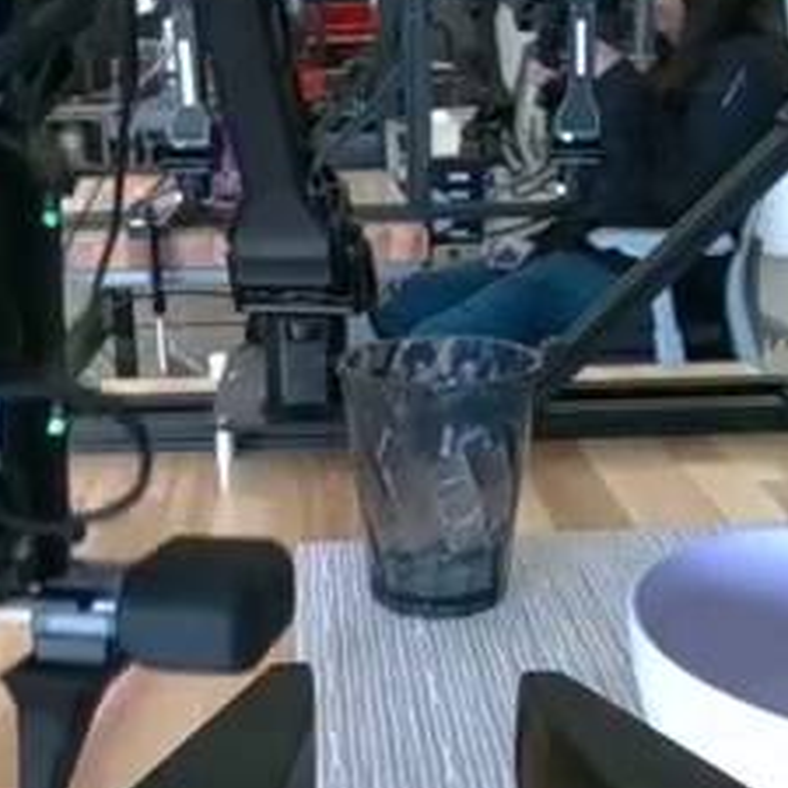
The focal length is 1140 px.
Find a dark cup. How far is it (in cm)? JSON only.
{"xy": [439, 394], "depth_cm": 50.2}
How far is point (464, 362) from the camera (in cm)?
55.5
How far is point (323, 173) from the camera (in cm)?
68.0
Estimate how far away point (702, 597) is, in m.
0.424
